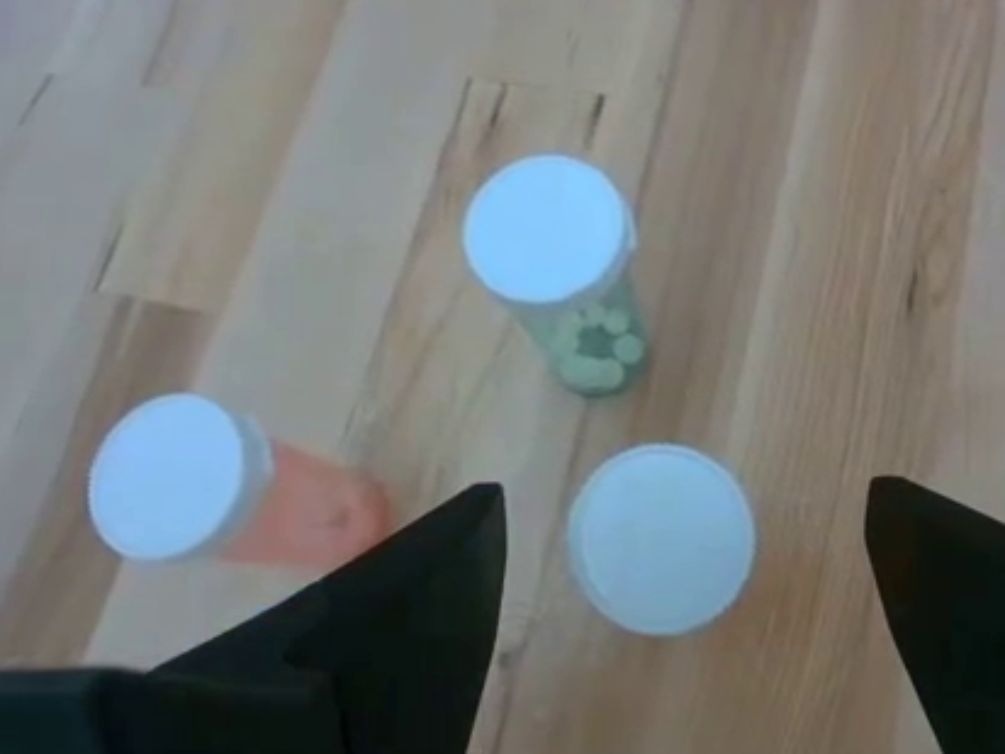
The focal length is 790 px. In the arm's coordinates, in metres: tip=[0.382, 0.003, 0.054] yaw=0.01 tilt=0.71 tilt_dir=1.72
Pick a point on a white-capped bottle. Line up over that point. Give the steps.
White-capped bottle: pixel (660, 538)
Spot straight below the gripper: (680, 515)
Gap right in the image ≈ -0.002 m
Gap up in the image ≈ -0.003 m
Image right, in the arm's axes = (cos(yaw), sin(yaw)) = (cos(0.01), sin(0.01)) = (1.000, 0.010)
Image up, in the arm's axes = (-sin(yaw), cos(yaw)) = (-0.010, 1.000)
Move = gap right × image right + gap up × image up = -0.002 × (1.000, 0.010) + (-0.003) × (-0.010, 1.000) = (-0.002, -0.003) m
Target = tip + move = (0.382, 0.003) + (-0.002, -0.003) = (0.380, 0.000) m
Length of the move = √((-0.002)² + (-0.003)²) = 0.004 m
Lined up already (within 0.02 m)? 0.004 < 0.02, so yes
